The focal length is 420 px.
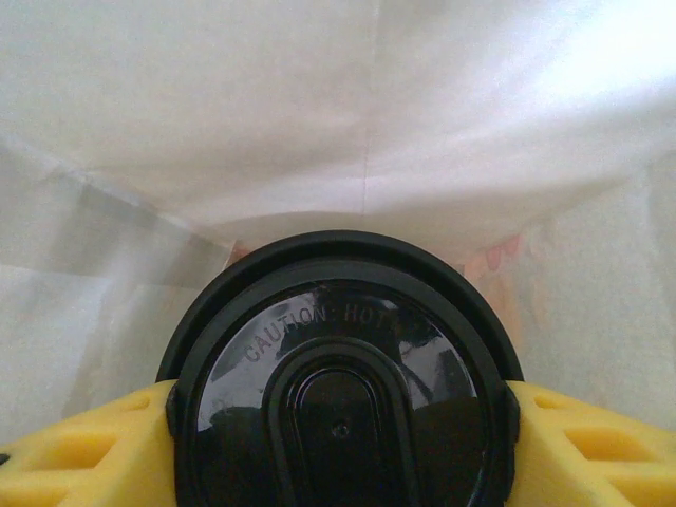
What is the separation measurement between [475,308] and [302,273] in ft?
0.15

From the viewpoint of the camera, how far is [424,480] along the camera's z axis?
0.08 m

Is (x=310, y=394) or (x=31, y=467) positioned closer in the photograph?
(x=31, y=467)

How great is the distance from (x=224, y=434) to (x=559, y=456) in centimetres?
6.3

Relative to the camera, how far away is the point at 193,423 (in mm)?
87

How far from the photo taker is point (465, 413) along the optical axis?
0.286 ft

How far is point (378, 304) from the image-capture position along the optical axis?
91mm

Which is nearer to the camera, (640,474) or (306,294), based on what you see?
(640,474)

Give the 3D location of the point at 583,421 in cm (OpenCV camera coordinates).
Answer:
(4.3, 2.9, 7.2)

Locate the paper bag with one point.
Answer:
(317,128)

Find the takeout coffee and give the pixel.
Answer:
[343, 317]

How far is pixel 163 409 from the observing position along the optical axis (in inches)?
3.14

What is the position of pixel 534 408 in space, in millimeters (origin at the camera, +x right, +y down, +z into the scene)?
(37, 29, 78)

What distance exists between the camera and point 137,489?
0.223 feet

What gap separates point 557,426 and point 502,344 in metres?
0.03

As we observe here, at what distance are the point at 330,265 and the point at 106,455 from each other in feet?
0.17

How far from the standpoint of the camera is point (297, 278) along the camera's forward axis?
9.1 centimetres

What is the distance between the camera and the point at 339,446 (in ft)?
0.28

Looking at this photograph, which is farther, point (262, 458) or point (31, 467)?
point (262, 458)
